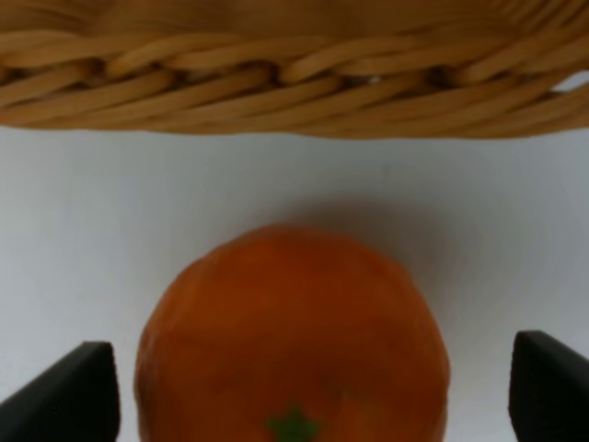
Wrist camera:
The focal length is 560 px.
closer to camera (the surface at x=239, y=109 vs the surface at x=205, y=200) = surface at x=239, y=109
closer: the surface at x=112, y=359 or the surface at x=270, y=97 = surface at x=270, y=97
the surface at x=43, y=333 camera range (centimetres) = 16.8
